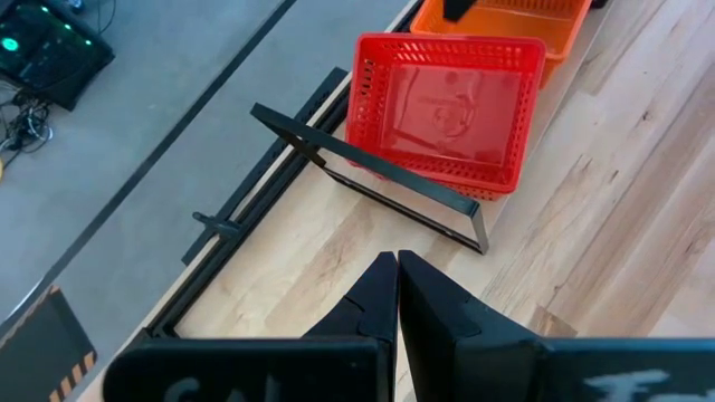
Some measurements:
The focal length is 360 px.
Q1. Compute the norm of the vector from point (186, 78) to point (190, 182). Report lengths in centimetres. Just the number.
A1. 67

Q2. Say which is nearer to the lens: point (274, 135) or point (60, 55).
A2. point (274, 135)

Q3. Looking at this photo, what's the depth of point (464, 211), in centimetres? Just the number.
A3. 22

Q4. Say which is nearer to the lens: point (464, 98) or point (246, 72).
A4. point (464, 98)

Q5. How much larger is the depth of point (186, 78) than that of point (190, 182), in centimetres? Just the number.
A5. 28

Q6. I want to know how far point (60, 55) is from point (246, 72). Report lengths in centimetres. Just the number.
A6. 118

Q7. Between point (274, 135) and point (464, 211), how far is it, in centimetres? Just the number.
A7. 153

